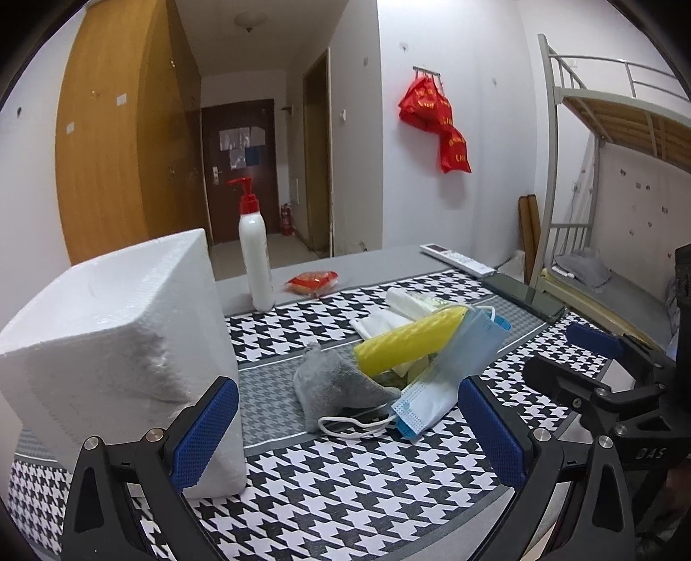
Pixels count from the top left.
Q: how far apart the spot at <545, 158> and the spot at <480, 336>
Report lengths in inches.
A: Around 97.6 inches, point to point.
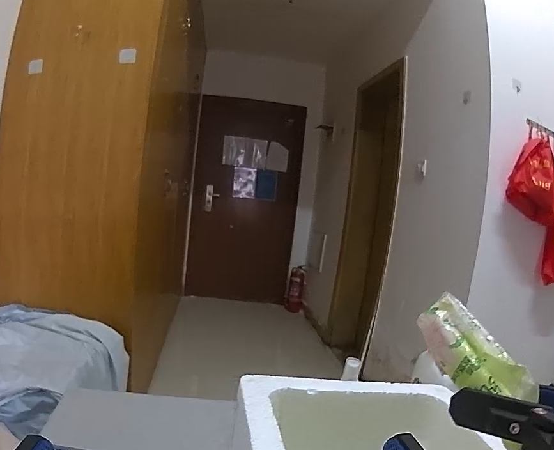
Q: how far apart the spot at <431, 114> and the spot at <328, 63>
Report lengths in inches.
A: Around 90.1 inches, point to point.
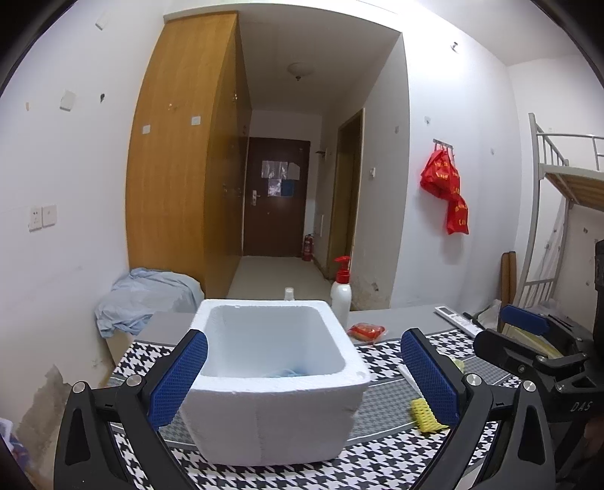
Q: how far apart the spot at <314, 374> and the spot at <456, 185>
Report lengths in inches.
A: Around 61.9 inches, point to point.
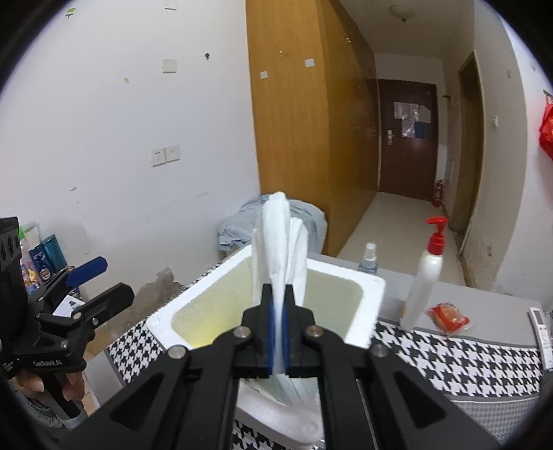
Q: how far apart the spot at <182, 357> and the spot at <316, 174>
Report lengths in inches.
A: Around 55.7 inches, point to point.
